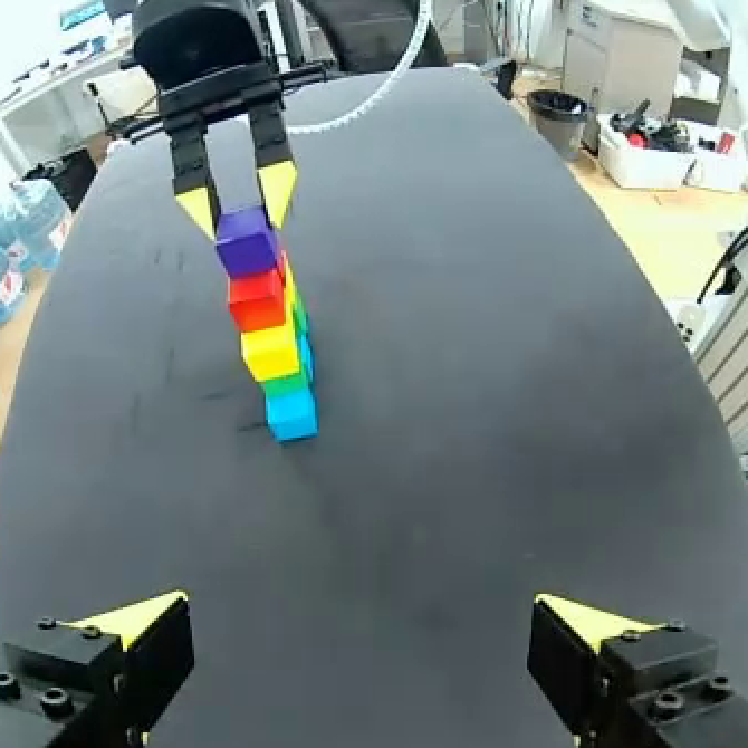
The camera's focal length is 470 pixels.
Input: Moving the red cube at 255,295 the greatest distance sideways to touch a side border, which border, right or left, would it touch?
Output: right
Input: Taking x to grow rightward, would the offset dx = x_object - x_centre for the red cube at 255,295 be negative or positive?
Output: negative
